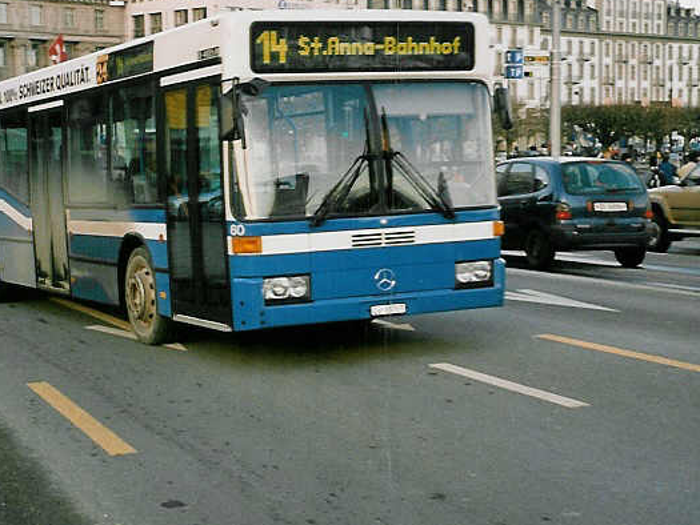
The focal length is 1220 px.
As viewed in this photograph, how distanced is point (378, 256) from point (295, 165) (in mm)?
1000

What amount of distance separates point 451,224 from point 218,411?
2.85m

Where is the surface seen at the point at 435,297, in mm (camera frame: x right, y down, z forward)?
(700, 290, 10073)

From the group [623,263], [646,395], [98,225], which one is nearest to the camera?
[646,395]

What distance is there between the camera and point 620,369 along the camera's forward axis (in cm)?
942

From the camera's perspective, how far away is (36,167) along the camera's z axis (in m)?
13.5

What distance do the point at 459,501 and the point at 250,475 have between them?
1.22m

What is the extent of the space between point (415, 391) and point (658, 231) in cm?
1479

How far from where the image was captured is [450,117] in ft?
33.0

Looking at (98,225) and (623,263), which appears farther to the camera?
(623,263)

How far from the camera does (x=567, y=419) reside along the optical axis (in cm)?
771

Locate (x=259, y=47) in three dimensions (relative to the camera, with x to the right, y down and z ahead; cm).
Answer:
(-71, -168, 947)

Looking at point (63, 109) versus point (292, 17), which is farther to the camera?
point (63, 109)

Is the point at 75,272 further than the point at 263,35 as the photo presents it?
Yes

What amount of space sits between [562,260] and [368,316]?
1141 centimetres

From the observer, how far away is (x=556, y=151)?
3216 cm

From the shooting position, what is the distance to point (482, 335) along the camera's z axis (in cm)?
1139

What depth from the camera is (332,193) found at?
9.55 meters

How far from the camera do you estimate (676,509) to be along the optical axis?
5749mm

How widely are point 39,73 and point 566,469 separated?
9.09 meters

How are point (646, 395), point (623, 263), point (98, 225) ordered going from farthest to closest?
point (623, 263), point (98, 225), point (646, 395)

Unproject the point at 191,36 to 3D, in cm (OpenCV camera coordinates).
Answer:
(-130, -186, 994)

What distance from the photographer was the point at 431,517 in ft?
18.7
